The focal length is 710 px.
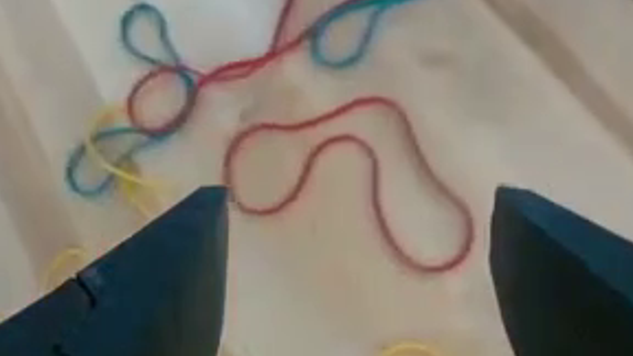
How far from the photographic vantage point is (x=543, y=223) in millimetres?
94

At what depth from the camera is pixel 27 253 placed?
36.9 cm

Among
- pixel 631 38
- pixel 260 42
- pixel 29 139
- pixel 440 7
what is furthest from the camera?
pixel 29 139

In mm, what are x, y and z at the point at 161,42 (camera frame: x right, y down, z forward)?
(-82, -71, 371)

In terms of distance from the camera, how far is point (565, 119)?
287 mm

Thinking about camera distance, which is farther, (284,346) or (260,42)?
(260,42)

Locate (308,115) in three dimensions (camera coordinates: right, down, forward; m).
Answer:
(-0.004, -0.029, 0.329)

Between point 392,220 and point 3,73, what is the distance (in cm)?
24.9

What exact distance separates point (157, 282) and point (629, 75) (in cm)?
25.5

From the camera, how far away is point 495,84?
301 millimetres

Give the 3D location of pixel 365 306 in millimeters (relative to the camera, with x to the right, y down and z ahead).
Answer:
(20, 51, 299)

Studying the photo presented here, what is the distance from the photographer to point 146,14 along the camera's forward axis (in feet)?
1.246

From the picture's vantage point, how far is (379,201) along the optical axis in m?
0.308

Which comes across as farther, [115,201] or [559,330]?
[115,201]

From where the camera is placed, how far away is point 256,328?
1.031ft

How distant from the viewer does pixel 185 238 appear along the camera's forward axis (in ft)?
0.283

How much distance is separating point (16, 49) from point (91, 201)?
116 millimetres

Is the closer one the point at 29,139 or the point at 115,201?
the point at 115,201

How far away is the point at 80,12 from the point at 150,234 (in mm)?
346

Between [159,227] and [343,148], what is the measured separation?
0.232 metres

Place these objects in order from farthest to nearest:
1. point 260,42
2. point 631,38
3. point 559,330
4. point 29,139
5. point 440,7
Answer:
point 29,139 > point 260,42 > point 440,7 > point 631,38 > point 559,330

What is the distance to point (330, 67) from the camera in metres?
0.331
